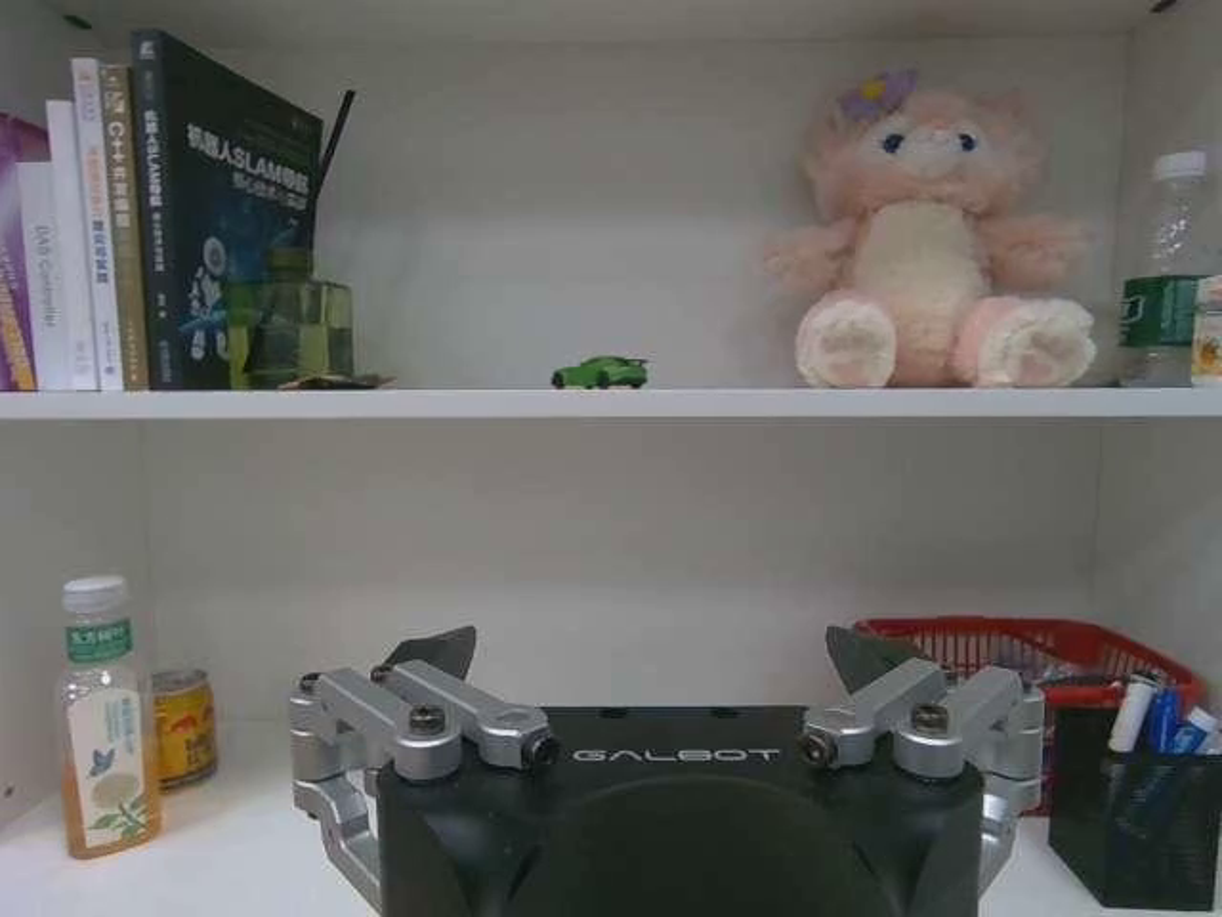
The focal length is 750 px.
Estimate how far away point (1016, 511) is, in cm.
73.9
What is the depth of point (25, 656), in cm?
61.2
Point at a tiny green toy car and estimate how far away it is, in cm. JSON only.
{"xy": [602, 373], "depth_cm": 55.1}
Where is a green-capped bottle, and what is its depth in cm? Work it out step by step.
Location: (102, 717)
Opposite edges: (94, 578), (115, 852)
Span in pixels = √((115 − 94)² + (852 − 578)²) = 275 px
Physical span ≈ 20.8 cm
Distance from the camera = focal length × physical span ÷ span in pixels = 750 × 20.8 ÷ 275 = 56.7 cm
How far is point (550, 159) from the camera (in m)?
0.710
